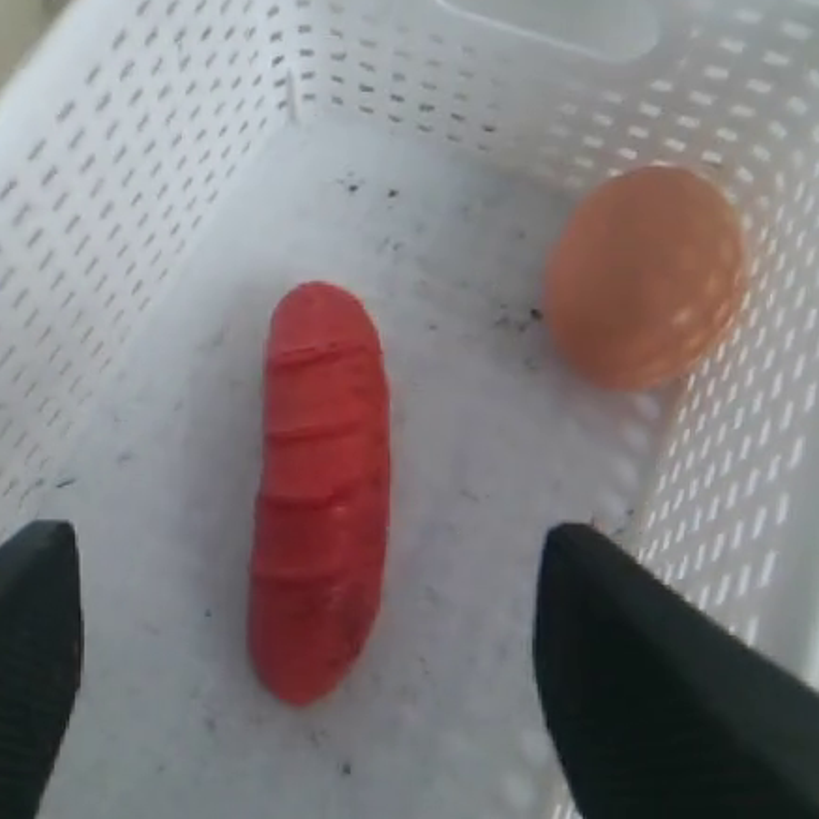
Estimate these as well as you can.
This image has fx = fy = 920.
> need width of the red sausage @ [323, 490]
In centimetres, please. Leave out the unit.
2.7
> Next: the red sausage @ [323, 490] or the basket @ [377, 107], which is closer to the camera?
red sausage
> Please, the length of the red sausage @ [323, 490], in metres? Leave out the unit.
0.090
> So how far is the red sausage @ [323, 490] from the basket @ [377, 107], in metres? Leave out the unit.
0.114
